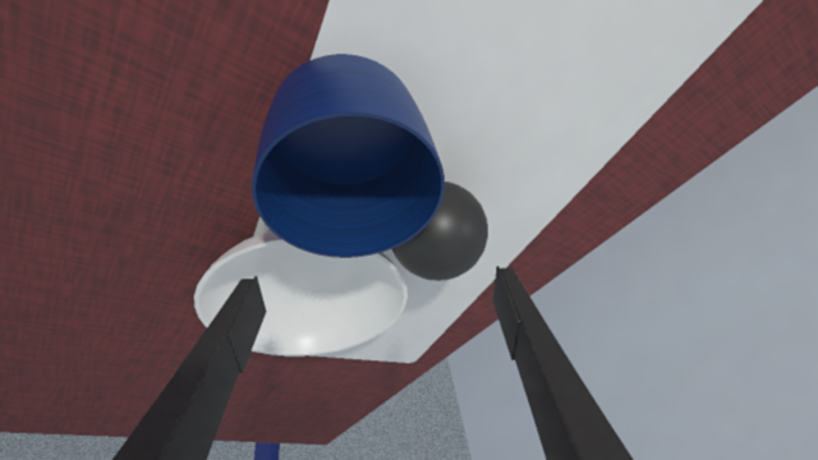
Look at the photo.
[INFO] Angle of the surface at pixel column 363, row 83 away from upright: 3°
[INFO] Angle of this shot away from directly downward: 48°
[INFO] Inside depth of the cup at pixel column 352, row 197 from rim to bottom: 6 centimetres
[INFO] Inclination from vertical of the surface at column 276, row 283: 88°
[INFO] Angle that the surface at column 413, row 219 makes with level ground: 89°
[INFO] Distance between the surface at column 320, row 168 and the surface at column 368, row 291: 13 centimetres
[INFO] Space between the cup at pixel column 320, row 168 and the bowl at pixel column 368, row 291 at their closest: 1 centimetre
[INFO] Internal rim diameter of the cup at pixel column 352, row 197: 9 centimetres
